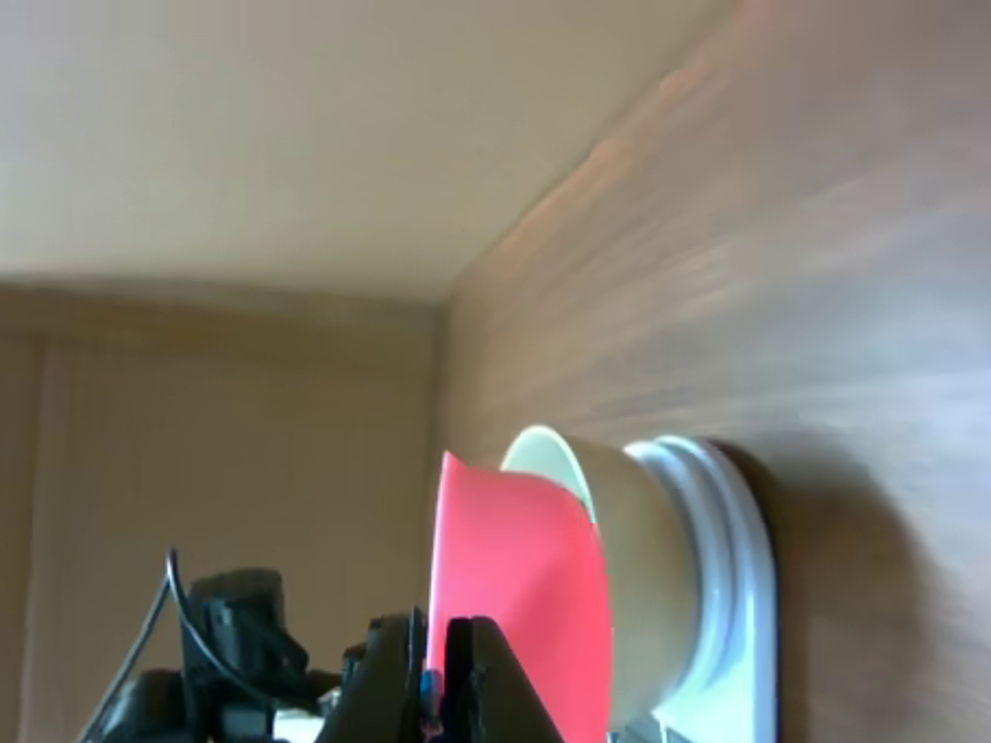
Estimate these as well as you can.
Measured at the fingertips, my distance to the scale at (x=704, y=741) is 323 millimeters.
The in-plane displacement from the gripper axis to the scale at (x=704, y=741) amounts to 130 millimeters to the right and 236 millimeters down.
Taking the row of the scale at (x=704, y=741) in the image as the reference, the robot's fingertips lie above it.
